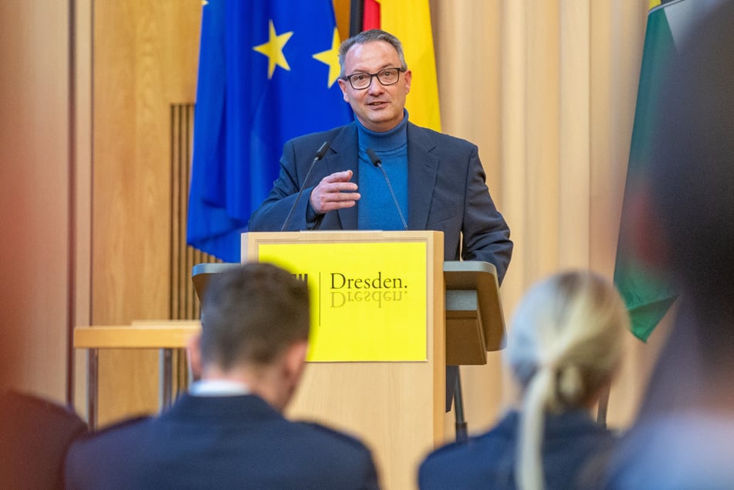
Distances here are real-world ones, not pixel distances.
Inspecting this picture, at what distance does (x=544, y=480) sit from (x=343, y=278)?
2126 millimetres

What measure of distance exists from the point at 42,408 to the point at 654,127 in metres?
1.40

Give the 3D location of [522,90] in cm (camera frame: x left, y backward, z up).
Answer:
(-84, -1088, 83)

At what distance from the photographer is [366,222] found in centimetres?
782

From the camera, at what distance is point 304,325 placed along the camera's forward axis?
3.49m

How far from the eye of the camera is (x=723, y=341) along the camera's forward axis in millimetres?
2535

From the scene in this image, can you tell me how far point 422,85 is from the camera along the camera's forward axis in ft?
34.3

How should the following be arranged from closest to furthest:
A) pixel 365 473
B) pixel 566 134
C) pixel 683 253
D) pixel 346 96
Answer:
1. pixel 683 253
2. pixel 365 473
3. pixel 346 96
4. pixel 566 134

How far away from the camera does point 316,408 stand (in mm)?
5316

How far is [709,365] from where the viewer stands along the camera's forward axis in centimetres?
259

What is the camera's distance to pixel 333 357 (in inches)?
207

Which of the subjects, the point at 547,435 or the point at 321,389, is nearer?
the point at 547,435

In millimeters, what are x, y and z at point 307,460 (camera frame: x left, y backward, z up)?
(92, -3115, -332)

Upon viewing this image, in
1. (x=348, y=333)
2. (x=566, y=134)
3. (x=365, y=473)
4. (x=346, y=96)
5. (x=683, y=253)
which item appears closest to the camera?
(x=683, y=253)

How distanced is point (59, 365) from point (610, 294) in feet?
26.6

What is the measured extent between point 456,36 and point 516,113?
0.55 m

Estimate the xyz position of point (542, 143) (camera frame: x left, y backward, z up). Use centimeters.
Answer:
(-95, -1094, 55)

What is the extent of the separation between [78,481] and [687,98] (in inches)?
50.8

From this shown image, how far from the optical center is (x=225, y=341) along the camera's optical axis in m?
3.33

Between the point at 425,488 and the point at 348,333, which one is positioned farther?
the point at 348,333

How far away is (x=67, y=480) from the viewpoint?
3.26 meters

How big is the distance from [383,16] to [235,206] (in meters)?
1.27
